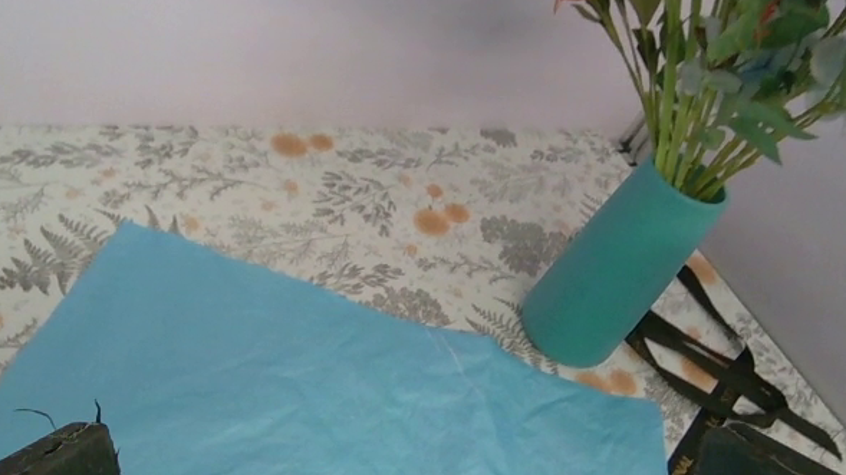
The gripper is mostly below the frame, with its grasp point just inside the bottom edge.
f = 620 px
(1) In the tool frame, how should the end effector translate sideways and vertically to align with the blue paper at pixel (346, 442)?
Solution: left 4.5cm, down 27.9cm
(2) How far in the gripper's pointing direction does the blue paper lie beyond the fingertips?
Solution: 29.5cm
